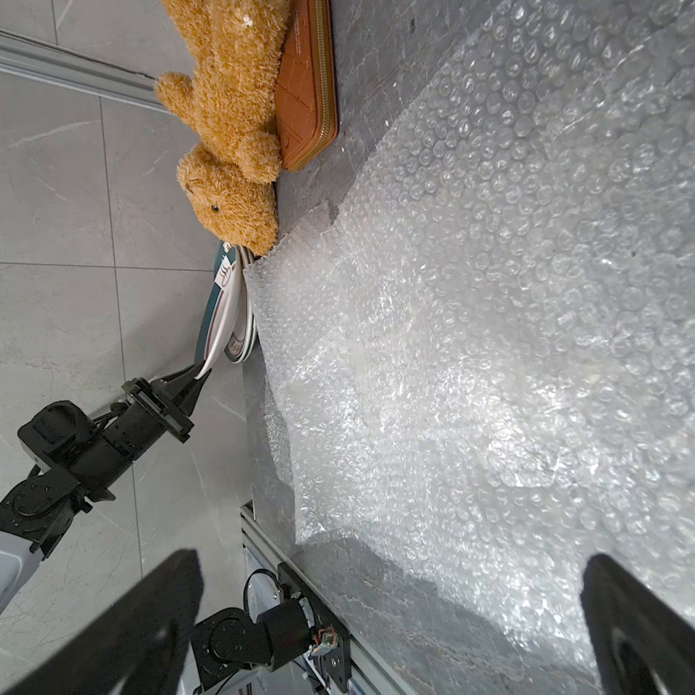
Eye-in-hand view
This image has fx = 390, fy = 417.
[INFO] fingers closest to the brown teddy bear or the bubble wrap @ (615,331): the bubble wrap
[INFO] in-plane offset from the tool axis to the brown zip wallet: 95 mm to the left, 142 mm up
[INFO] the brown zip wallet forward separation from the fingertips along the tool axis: 389 mm
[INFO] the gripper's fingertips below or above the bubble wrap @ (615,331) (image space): below
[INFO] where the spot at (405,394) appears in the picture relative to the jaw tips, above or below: above
